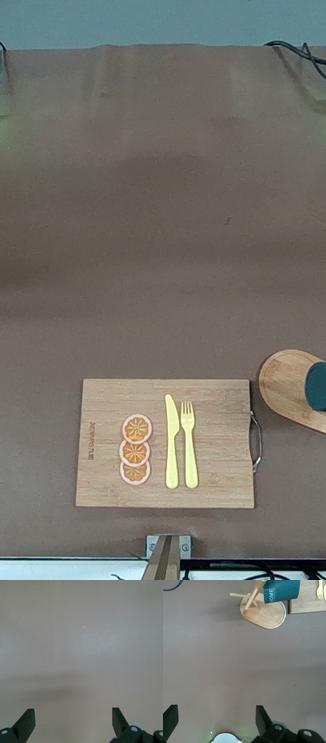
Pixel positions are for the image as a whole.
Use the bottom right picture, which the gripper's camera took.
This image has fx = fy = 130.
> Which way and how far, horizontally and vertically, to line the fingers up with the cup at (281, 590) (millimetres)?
169 mm to the right; 248 mm up.
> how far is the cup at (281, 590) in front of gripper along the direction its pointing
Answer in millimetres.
226 mm.
